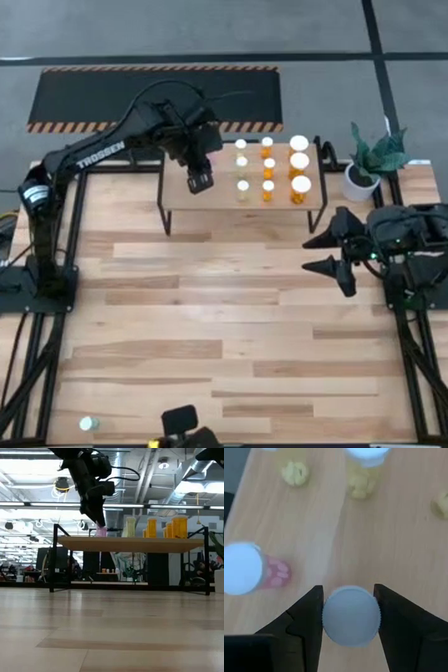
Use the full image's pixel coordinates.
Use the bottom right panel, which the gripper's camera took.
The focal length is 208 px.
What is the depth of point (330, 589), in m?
0.158
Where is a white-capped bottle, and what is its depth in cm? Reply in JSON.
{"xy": [350, 616], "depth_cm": 9.2}
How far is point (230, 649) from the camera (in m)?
0.036
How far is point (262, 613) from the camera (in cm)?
15.9
